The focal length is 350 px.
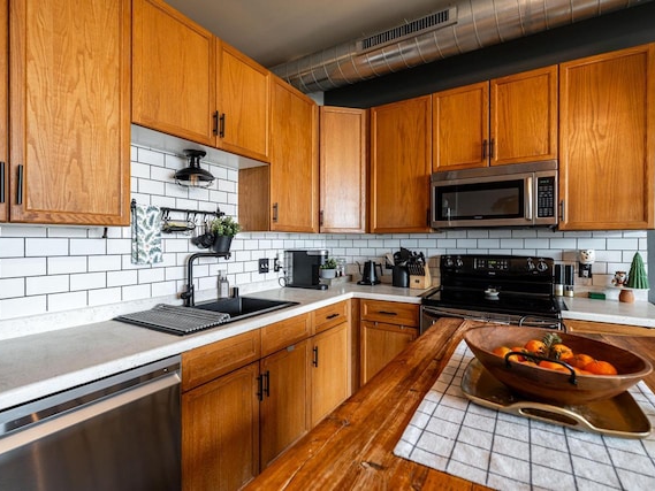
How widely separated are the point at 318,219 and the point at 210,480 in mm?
1874

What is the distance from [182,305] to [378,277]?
1.78 m

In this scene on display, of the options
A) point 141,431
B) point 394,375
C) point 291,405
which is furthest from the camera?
point 291,405

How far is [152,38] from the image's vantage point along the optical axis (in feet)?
5.17

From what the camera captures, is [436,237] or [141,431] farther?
[436,237]

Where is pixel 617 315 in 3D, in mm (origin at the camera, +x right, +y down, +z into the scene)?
(1575, 382, 1955)

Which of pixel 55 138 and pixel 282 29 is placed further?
pixel 282 29

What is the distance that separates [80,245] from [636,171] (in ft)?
10.1

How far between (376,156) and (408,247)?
0.84 metres

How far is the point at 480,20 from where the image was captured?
2198 mm

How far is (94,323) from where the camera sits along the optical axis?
1.57 m

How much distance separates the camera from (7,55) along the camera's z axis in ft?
3.67

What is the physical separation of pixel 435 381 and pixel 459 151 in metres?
2.10

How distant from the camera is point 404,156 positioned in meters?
2.82

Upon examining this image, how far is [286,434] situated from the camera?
6.49 feet

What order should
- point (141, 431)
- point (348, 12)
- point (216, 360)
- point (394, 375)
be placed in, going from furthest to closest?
point (348, 12), point (216, 360), point (141, 431), point (394, 375)

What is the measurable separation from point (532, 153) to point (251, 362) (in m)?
2.21

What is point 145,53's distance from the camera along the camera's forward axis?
1545 mm

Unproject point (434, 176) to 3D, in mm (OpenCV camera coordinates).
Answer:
(804, -521, 2662)

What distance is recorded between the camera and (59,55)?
1.25m

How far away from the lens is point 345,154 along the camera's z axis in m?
2.95

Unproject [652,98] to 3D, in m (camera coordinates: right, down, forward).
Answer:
(1.89, -0.86, 2.10)

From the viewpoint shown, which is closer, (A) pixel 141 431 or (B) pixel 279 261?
(A) pixel 141 431
